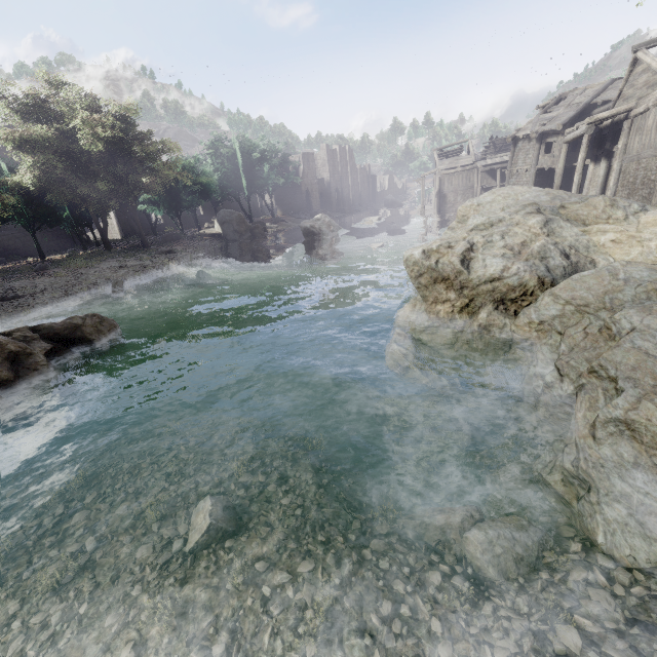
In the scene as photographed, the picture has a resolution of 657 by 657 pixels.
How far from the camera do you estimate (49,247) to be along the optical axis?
35875 millimetres

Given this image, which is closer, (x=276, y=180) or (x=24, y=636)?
(x=24, y=636)

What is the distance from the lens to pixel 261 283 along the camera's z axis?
843 inches

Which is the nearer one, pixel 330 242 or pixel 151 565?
pixel 151 565

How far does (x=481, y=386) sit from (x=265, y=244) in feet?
108

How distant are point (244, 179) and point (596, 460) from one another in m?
47.6

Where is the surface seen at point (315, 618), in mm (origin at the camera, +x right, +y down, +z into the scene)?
(-148, 3342, 3785)

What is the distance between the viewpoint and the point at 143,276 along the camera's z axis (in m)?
21.4

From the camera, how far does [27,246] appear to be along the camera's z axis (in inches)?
1328

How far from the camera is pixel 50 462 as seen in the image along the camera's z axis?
716cm

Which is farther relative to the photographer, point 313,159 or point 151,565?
point 313,159

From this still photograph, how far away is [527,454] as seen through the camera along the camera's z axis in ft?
21.1

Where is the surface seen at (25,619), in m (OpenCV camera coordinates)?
(-3.86, 3.70, 4.18)

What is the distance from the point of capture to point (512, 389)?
747 centimetres

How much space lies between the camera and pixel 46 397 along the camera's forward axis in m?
8.73

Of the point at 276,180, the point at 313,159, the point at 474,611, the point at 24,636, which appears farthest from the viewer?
the point at 313,159

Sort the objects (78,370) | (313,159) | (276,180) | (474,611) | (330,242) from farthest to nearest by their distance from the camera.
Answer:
1. (313,159)
2. (276,180)
3. (330,242)
4. (78,370)
5. (474,611)

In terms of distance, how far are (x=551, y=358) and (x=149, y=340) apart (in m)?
12.3

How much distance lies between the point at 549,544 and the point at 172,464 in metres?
6.39

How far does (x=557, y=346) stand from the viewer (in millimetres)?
6785

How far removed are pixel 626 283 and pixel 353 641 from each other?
7.76m

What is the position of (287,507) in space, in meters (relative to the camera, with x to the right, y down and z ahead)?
(-0.64, 2.84, 5.20)

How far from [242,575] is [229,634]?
0.62m
